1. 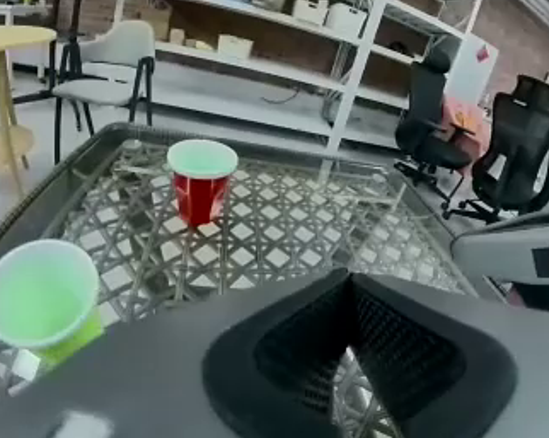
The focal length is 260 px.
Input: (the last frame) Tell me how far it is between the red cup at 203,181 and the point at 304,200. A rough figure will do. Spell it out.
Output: one hundred ninety-four millimetres
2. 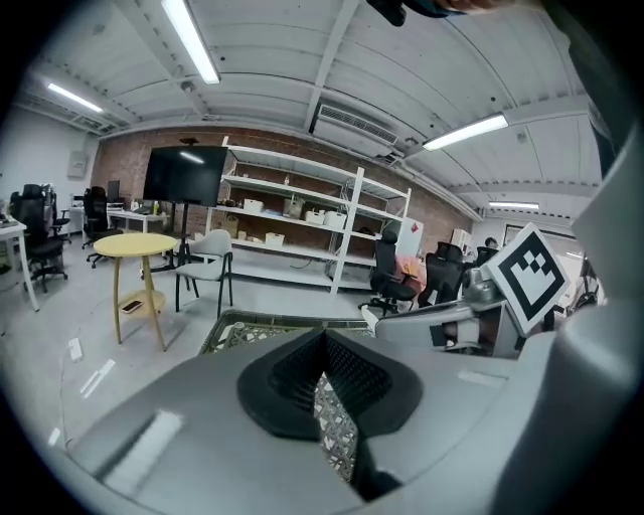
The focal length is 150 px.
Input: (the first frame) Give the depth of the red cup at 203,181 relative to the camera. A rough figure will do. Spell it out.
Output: two hundred seventy-three millimetres
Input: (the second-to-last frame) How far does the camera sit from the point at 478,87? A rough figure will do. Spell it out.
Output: one thousand eight hundred ninety-six millimetres
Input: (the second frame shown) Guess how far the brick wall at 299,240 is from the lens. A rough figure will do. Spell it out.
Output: two thousand seven hundred fifty-one millimetres
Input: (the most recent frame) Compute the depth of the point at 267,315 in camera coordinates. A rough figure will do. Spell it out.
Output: five hundred millimetres
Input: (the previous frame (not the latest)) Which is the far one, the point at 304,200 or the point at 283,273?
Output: the point at 304,200
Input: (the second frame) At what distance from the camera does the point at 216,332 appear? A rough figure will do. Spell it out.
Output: three hundred fifty-six millimetres
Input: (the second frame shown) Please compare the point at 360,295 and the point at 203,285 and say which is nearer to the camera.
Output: the point at 203,285
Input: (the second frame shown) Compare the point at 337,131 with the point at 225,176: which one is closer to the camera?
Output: the point at 225,176
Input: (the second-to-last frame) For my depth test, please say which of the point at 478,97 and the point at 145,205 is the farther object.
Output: the point at 478,97
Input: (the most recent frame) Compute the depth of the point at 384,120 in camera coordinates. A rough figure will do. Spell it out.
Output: one thousand eight hundred thirty-two millimetres
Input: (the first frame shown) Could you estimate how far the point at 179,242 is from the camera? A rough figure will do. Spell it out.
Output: three hundred eleven millimetres
